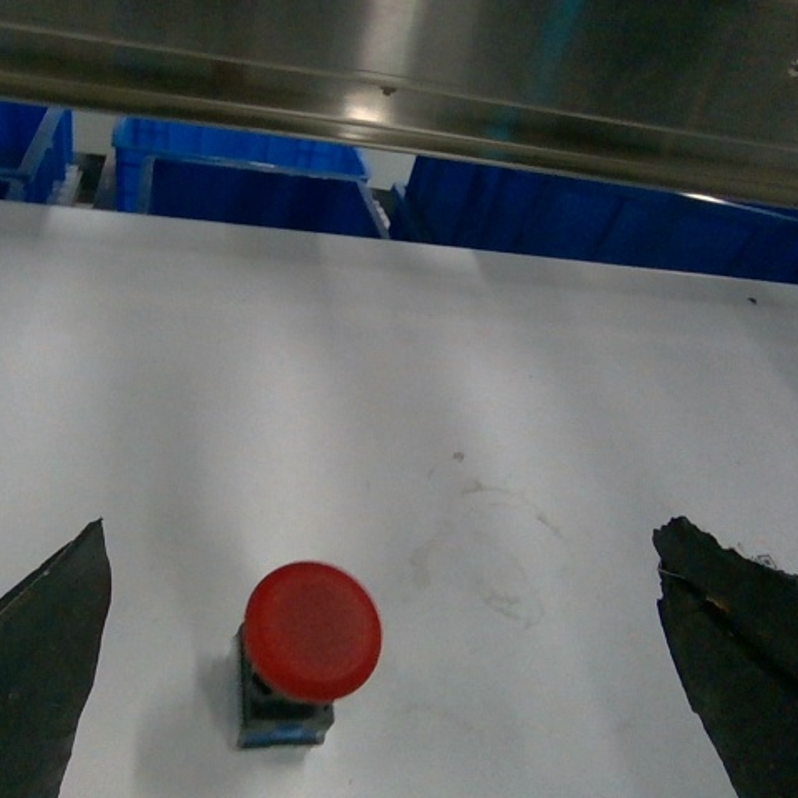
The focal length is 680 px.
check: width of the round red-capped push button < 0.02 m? No
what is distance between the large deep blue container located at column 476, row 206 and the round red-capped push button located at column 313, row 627 About 0.699 m
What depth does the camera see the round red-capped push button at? About 0.181 m
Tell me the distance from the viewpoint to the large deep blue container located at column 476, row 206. About 0.786 m
